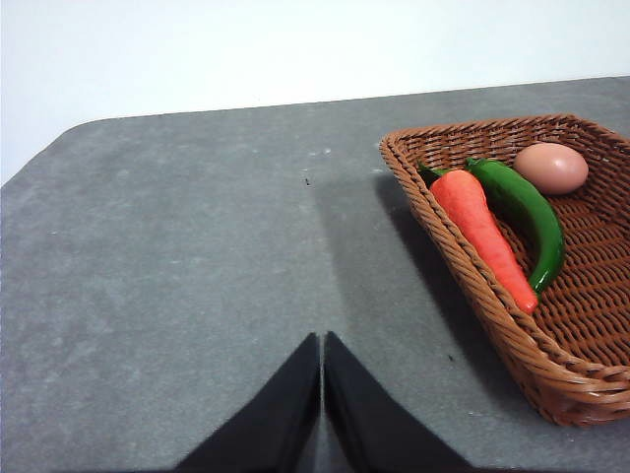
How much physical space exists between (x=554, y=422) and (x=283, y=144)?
44.3cm

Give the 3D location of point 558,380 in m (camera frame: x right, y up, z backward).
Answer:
(0.094, -0.057, -0.179)

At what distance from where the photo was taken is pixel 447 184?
0.348 metres

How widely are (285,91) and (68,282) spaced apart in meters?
0.467

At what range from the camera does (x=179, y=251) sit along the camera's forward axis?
0.384 meters

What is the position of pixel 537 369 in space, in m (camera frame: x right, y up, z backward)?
(0.089, -0.054, -0.185)

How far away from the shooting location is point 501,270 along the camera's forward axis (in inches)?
10.89

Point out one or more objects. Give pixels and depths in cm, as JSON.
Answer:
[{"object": "basket", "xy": [551, 366], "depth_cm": 18.2}]

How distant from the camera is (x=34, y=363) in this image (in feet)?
0.940

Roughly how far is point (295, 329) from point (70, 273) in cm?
20.2

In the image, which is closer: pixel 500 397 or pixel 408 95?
pixel 500 397

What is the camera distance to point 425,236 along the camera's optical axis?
38.0cm

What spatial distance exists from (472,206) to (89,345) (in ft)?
0.921

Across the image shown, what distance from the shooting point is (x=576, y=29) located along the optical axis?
69.9 cm

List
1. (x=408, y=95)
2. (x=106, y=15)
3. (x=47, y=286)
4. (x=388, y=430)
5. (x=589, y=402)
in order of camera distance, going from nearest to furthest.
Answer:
1. (x=388, y=430)
2. (x=589, y=402)
3. (x=47, y=286)
4. (x=106, y=15)
5. (x=408, y=95)

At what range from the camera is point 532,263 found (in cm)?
31.8

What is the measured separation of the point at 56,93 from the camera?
67.7 centimetres

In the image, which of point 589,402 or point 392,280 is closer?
point 589,402
